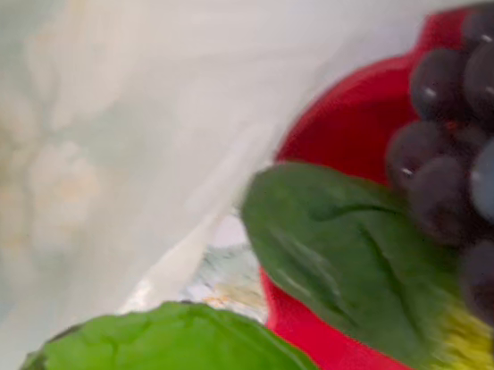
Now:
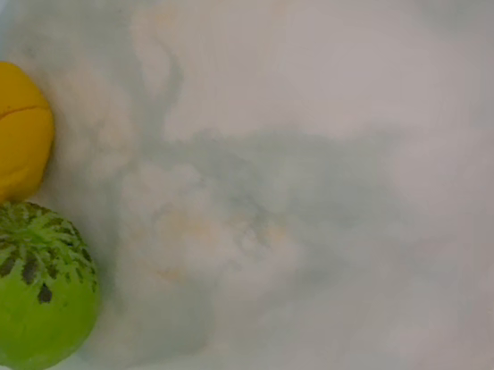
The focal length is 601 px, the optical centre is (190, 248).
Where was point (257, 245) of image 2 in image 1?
[116, 188]
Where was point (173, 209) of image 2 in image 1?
[64, 178]
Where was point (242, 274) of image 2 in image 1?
[109, 213]
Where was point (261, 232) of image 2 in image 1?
[117, 178]
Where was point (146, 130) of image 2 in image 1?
[41, 123]
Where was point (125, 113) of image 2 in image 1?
[27, 114]
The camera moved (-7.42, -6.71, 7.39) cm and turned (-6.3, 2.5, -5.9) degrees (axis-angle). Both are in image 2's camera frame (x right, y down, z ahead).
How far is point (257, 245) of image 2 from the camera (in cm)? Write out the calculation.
Same point in image 1: (116, 188)
Lens distortion: small
Corrected for the turn = (116, 188) rotated by (6.3, -2.5, 5.9) degrees = (98, 111)
Disparity in x = 98 - 257 = -159 px
Pixels from centre = 98 - 190 = -92 px
Depth = (focal length · move right - pixels from centre · move ahead) / disparity = (601 · (-7.42) - (-92) · 7.39) / (-159) = (-4459.42 - (-679.88)) / (-159) = -3779.54 / (-159) = 23.8 cm
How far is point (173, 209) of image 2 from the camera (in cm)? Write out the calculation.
Same point in image 1: (64, 178)
Lens distortion: small
Corrected for the turn = (64, 178) rotated by (6.3, -2.5, 5.9) degrees = (45, 94)
Disparity in x = 45 - 173 = -128 px
Pixels from centre = 45 - 190 = -145 px
Depth = (focal length · move right - pixels from centre · move ahead) / disparity = (601 · (-7.42) - (-145) · 7.39) / (-128) = (-4459.42 - (-1071.55)) / (-128) = -3387.87 / (-128) = 26.5 cm
